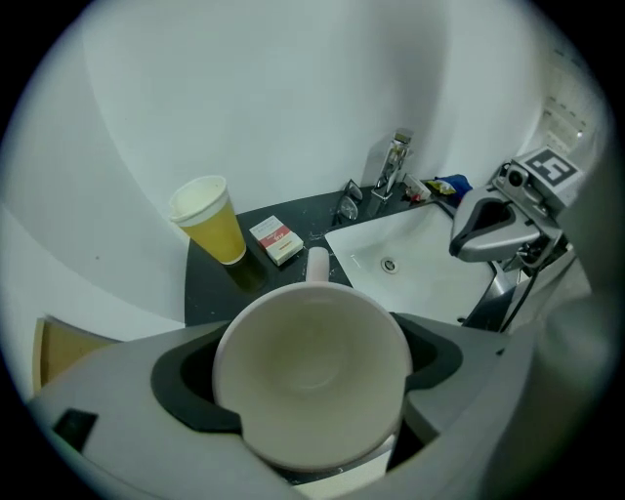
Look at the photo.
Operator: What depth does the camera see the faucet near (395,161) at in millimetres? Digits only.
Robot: 287
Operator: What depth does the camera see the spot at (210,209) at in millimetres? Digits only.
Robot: 141
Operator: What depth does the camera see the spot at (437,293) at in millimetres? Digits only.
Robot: 239
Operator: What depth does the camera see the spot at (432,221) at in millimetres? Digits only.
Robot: 360
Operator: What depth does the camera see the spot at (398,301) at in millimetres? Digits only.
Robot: 234
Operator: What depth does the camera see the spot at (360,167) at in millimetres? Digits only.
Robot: 355
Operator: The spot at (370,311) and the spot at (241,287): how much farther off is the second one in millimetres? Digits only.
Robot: 135
